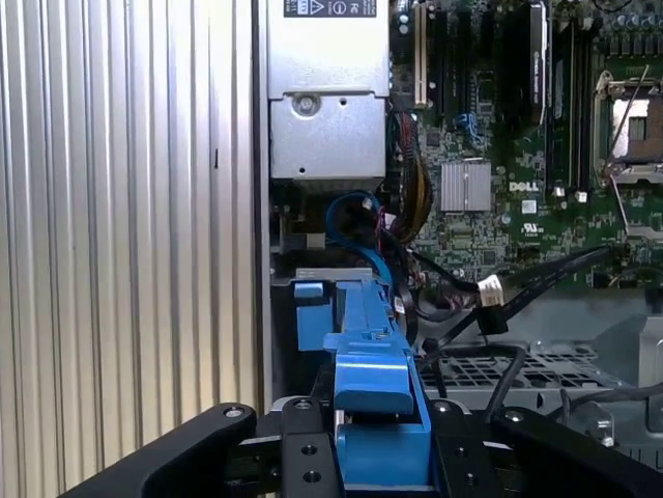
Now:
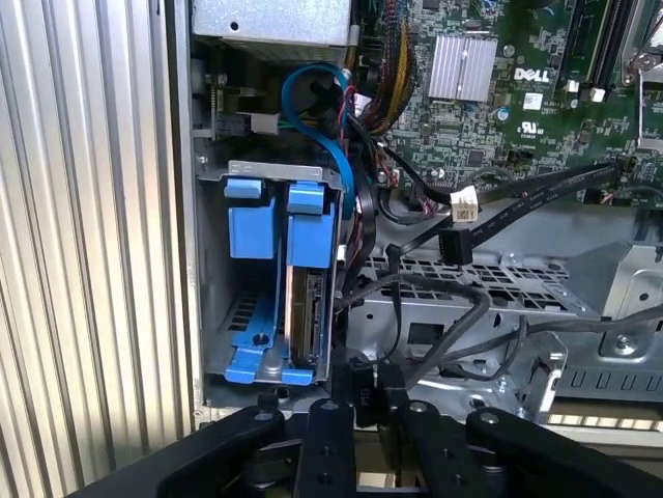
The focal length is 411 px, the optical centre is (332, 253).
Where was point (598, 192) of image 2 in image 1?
[604, 277]
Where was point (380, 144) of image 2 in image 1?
[409, 250]
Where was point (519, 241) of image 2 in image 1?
[543, 328]
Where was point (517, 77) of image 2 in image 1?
[512, 189]
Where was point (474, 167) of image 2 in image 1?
[490, 265]
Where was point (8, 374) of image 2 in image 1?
out of view
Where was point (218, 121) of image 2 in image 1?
[284, 240]
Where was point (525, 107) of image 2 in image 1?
[524, 211]
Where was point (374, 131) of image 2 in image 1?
[403, 240]
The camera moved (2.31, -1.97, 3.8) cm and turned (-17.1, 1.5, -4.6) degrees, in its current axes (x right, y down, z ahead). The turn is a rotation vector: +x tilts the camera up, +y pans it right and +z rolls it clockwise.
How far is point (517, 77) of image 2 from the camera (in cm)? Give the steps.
Match in image 1: (512, 189)
Lens distortion: small
With the camera's turn undone = (512, 189) rotated by (17.1, -1.5, 4.6) degrees = (525, 71)
Shift in x = 525 - 517 = 8 px, too small to triangulate
Estimated depth ~ 30.0 cm
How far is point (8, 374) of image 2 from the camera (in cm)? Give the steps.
Match in image 1: out of view, so can't triangulate
Estimated depth ~ 41.6 cm
